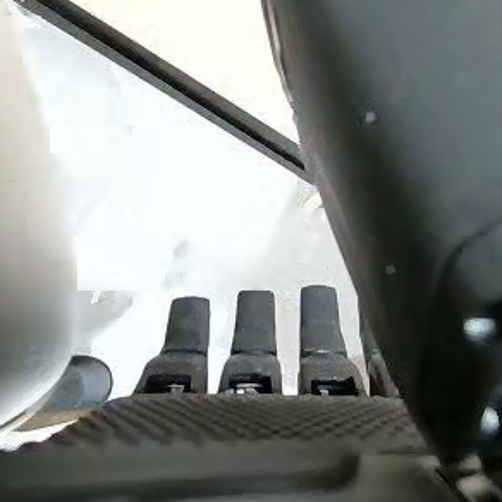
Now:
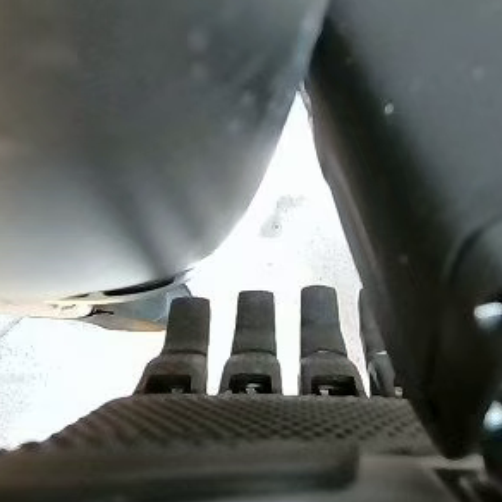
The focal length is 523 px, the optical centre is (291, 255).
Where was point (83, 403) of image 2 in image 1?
hidden
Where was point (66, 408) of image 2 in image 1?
out of view
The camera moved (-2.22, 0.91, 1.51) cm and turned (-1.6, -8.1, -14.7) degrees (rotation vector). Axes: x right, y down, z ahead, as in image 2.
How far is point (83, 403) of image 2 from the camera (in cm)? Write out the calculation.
Same point in image 1: hidden, so can't triangulate
Depth by eye ≈ 57.8 cm
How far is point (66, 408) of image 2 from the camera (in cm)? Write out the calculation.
Same point in image 1: out of view, so can't triangulate
Depth by eye ≈ 57.2 cm
